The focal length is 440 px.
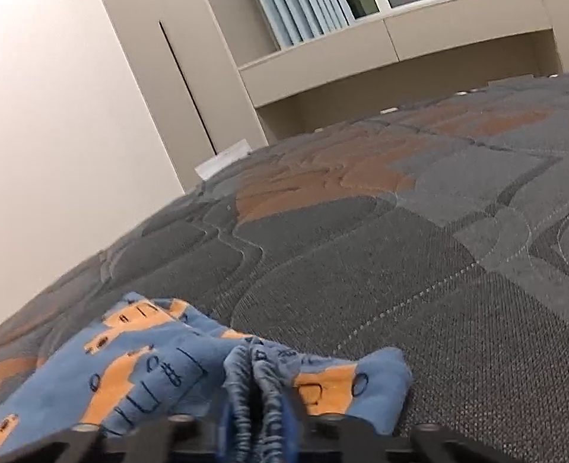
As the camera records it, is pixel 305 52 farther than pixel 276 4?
No

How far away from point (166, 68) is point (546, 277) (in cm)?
210.7

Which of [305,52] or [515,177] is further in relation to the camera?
[305,52]

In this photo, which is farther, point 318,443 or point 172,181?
point 172,181

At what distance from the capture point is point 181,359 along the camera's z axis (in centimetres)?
16.6

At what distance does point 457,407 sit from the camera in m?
0.165

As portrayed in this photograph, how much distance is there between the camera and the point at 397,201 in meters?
0.465

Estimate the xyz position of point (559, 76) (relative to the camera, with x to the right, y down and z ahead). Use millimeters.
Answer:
(755, -450, 993)

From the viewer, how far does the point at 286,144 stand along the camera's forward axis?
1291 mm

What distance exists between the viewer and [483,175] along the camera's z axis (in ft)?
1.457

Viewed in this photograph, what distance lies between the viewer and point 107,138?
1903 mm

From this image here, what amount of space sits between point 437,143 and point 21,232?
4.873 ft

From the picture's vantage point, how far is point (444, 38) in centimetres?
155.3

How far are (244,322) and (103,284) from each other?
1.131 feet

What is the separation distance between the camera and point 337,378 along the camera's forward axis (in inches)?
6.47

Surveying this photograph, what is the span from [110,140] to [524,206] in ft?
6.274

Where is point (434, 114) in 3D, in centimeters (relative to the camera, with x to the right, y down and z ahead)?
(34.6, -27.6, 95.9)

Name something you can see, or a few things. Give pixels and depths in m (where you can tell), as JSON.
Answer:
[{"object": "bed", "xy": [488, 297], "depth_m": 0.233}, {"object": "pants", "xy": [132, 374]}, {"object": "waistband", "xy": [256, 398]}]
